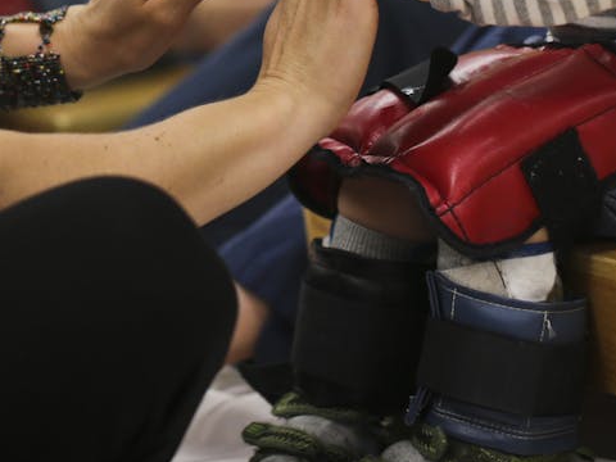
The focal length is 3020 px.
Q1. Distance between the green sneaker at column 312, row 442 and the spot at pixel column 367, row 199 please
[cm] Just the number.
A1. 13

Q2. From where this photo was taken, how far away is the green sneaker at column 312, row 442, in cm? Just the number.
A2. 163

Q3. How far back from the lens is the spot at pixel column 226, row 155, in cm? Just the number.
A3. 154

Q4. What's the distance from my viewpoint to the spot at pixel column 575, row 99, in cm? Just the number.
A4. 157

